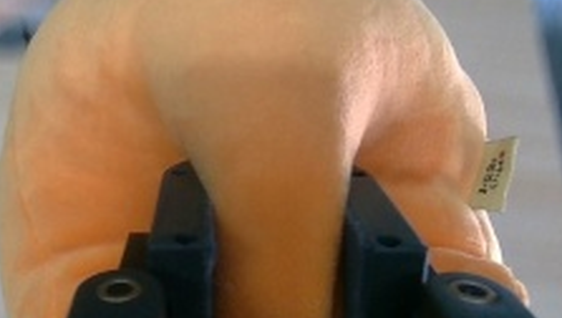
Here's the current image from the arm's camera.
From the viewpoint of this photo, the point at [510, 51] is 26.8 cm away.
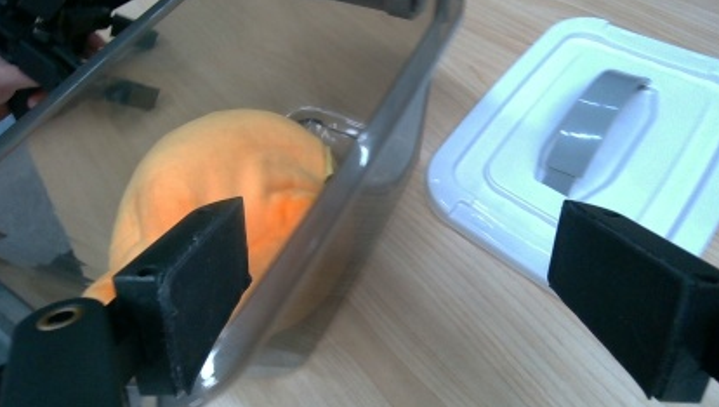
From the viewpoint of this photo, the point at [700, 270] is 6.5 cm away.
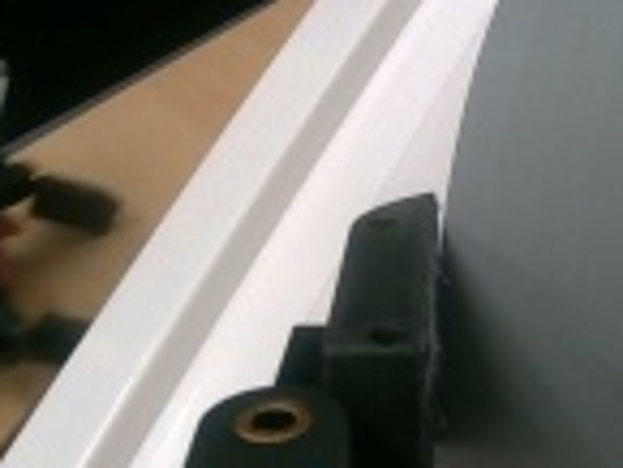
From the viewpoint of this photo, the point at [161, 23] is 67.7 cm away.
